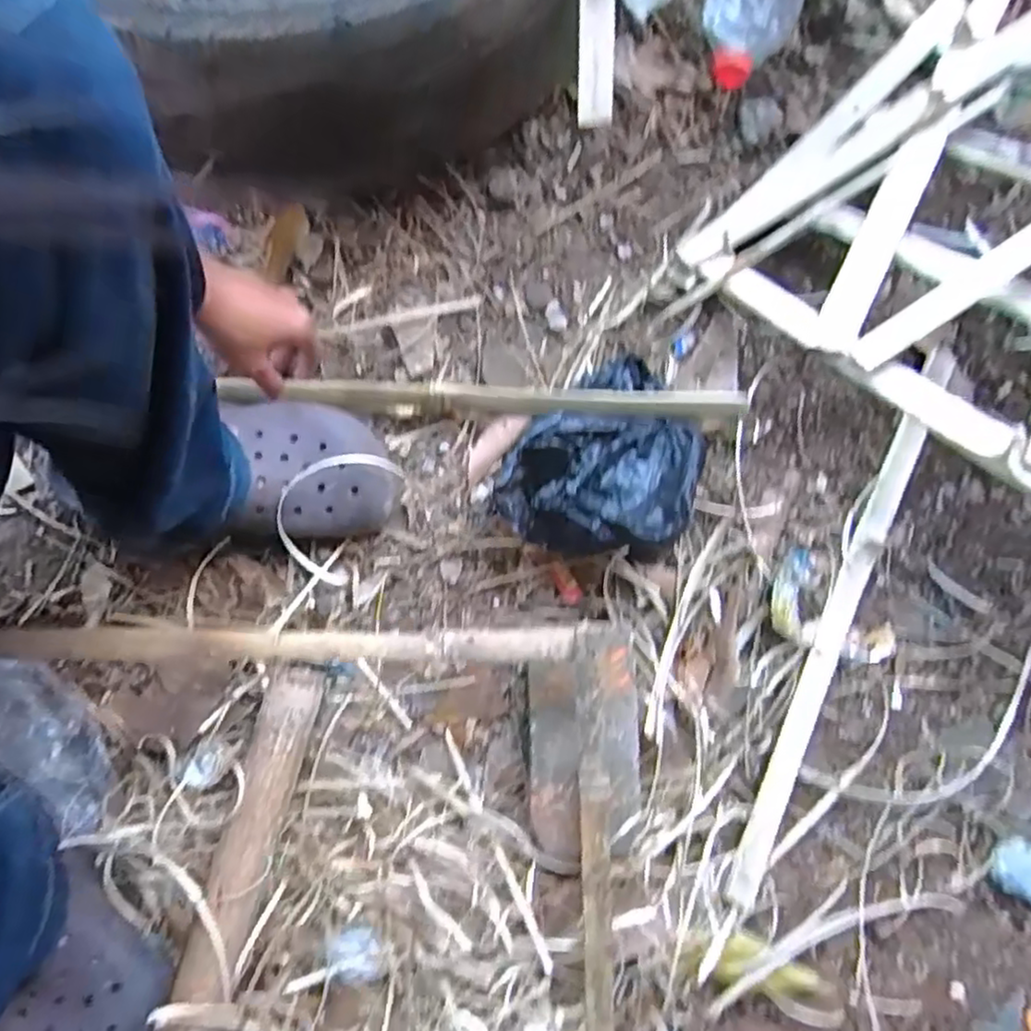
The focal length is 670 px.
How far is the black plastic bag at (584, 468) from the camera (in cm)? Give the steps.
Edge pixels: (495, 475), (701, 473)
Real span ~ 17.0 cm
Span in pixels = sqrt((701 - 495)**2 + (475 - 473)**2) = 206 px
Distance from the camera = focal length * real span / span in pixels = 670 * 17.0 / 206 = 55.3 cm
